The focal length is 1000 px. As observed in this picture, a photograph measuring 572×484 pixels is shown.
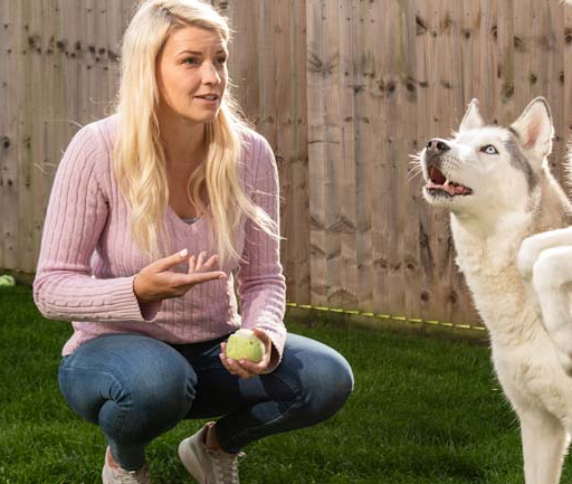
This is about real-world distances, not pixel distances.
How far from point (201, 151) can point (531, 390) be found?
51.6 inches

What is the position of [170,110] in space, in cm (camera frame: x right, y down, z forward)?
(-37, -43, 320)

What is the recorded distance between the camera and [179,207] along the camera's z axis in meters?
3.24

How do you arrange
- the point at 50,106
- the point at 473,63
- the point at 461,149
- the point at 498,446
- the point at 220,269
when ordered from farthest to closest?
the point at 50,106
the point at 473,63
the point at 498,446
the point at 220,269
the point at 461,149

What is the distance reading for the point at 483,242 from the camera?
2759 millimetres

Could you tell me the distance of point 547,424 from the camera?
9.30 feet

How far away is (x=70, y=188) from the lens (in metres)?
3.06

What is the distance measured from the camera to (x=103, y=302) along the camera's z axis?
2916 millimetres

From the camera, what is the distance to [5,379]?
467 centimetres

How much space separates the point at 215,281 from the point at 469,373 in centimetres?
224

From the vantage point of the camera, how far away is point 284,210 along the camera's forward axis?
20.1ft

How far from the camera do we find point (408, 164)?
19.1 ft

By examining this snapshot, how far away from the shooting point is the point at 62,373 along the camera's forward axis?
317cm

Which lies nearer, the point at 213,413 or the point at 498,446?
the point at 213,413

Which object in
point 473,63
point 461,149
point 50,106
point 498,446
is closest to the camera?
point 461,149

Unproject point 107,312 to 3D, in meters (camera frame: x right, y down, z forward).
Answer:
(-0.52, 0.21, 2.92)

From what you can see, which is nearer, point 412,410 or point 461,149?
point 461,149

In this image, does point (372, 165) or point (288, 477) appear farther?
point (372, 165)

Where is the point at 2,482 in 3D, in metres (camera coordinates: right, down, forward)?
(-0.97, 0.83, 3.45)

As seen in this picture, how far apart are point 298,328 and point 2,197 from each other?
2401 millimetres

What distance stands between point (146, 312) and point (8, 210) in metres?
4.21

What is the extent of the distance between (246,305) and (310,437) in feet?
3.00

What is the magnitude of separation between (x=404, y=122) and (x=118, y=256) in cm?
307
